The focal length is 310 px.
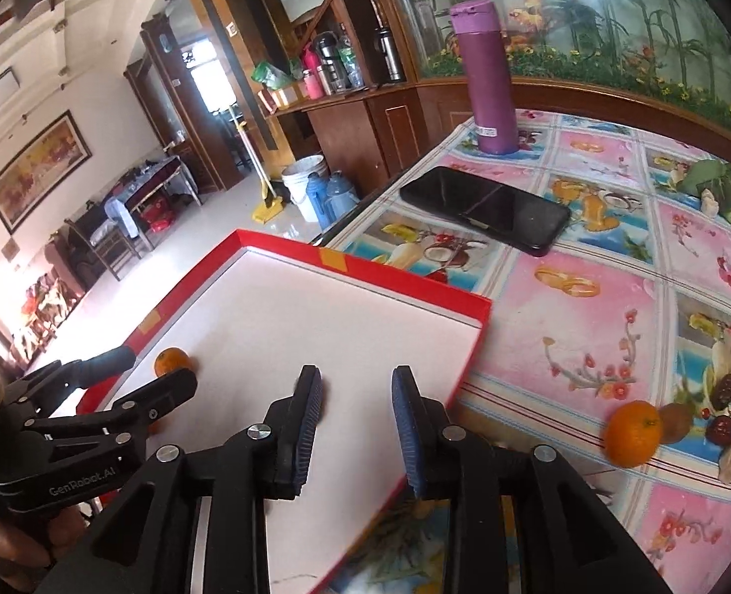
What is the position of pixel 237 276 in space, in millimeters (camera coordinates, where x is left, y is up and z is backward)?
(126, 21, -286)

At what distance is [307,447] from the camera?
8.0 cm

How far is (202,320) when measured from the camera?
253 mm

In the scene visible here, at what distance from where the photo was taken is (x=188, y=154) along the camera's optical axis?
10.079ft

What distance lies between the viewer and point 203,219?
9.113 feet

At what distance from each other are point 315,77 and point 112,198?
2.965 meters

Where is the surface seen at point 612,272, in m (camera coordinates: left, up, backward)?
(-0.195, 0.018, -0.183)

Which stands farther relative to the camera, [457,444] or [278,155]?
[278,155]

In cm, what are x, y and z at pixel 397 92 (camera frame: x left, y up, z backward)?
(-15.3, 91.8, -115.4)

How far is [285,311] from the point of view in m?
0.236

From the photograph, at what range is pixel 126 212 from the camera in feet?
7.905

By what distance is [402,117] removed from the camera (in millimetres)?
1242

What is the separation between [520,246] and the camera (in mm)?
225

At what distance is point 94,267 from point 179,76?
261.5 cm

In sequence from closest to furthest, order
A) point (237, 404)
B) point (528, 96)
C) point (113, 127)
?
1. point (237, 404)
2. point (528, 96)
3. point (113, 127)

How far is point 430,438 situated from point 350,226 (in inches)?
9.89

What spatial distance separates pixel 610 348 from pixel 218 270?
347 millimetres

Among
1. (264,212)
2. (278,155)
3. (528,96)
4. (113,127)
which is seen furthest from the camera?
(113,127)

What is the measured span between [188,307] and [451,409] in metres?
0.259

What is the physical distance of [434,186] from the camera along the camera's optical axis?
30.6 centimetres

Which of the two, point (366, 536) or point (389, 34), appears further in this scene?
point (389, 34)

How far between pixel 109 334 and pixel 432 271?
2.717 m

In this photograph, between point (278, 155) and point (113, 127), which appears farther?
point (113, 127)
